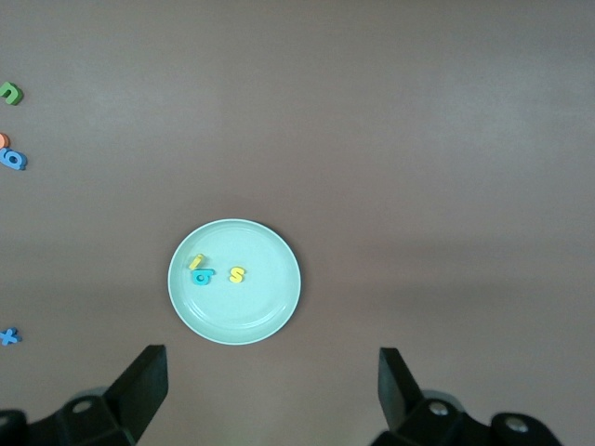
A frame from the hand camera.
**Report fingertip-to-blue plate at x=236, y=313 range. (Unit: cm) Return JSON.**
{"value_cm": 42.4}

